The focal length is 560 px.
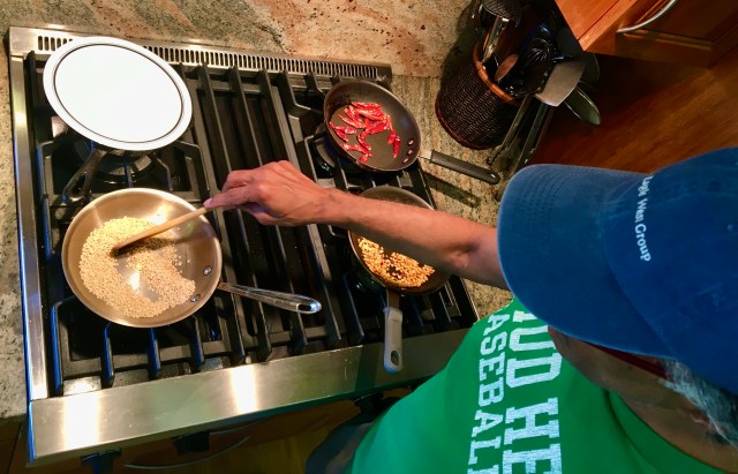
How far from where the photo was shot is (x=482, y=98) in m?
1.42

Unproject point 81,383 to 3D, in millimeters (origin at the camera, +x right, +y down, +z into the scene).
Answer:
(-486, 248, 953)

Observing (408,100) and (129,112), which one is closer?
(129,112)

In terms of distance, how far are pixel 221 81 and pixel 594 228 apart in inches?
37.4

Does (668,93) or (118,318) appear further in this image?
(668,93)

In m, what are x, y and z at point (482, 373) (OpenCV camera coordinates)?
(0.16, 0.19, 0.81)

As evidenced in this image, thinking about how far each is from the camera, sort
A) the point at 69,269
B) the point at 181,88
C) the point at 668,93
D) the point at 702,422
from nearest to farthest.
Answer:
the point at 702,422, the point at 69,269, the point at 181,88, the point at 668,93

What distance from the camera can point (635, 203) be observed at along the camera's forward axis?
0.61m

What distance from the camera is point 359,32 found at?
4.82ft

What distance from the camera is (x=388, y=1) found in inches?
58.0

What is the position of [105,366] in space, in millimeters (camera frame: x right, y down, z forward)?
(-443, 217, 948)

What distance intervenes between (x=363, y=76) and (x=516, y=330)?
0.88 meters

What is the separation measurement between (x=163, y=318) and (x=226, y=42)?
0.70 meters

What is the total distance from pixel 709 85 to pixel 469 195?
0.61 m

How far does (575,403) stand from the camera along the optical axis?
2.19ft

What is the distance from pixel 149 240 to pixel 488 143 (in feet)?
3.05

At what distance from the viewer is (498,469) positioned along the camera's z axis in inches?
27.1

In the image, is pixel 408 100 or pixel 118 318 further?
pixel 408 100

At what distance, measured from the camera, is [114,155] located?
108 cm

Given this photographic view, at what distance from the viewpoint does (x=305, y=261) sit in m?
1.20

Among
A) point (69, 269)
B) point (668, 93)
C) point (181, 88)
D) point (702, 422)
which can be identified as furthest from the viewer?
point (668, 93)

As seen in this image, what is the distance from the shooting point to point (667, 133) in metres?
1.41

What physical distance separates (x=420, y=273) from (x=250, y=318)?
0.38 m
